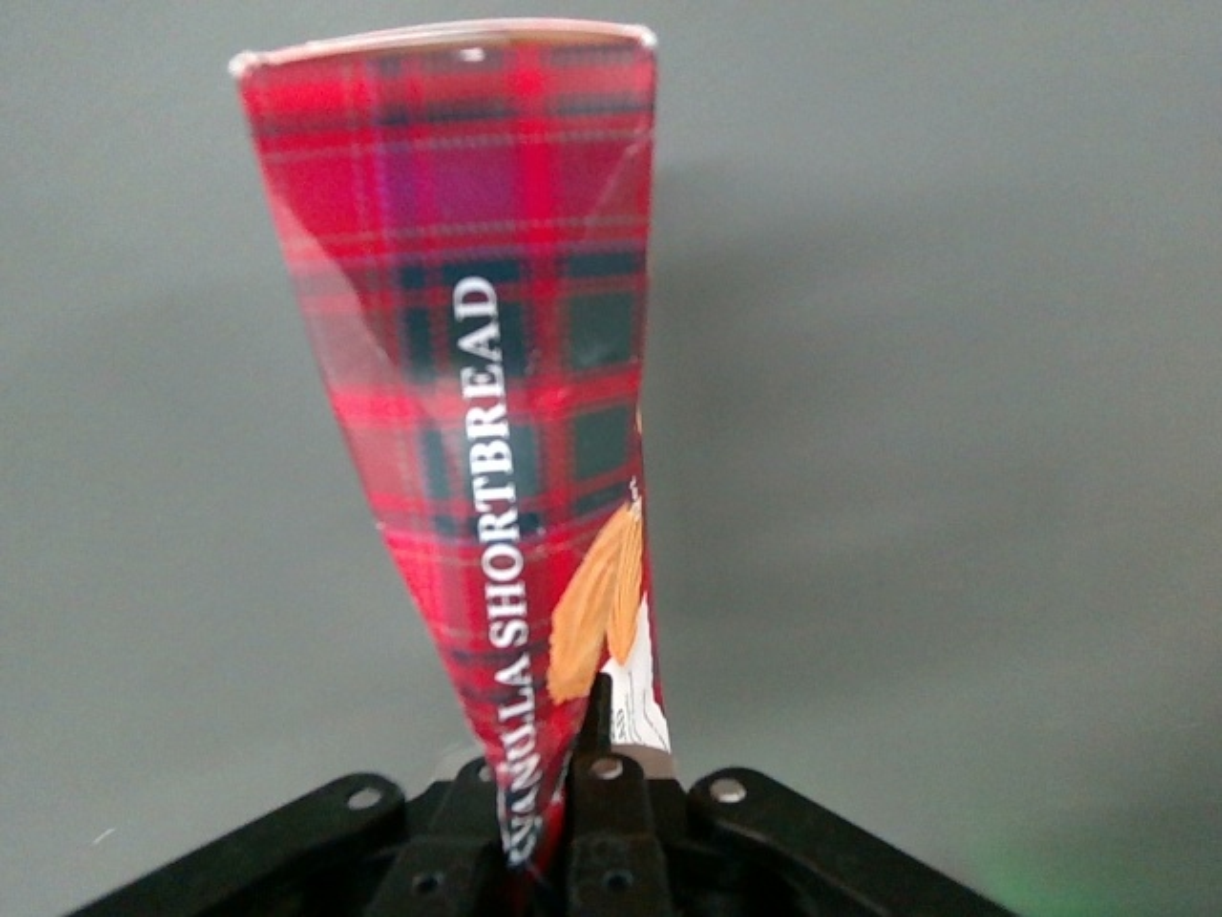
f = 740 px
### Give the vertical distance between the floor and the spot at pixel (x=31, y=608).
Around 0 millimetres

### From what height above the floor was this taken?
Around 338 millimetres

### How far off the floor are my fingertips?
Around 210 millimetres

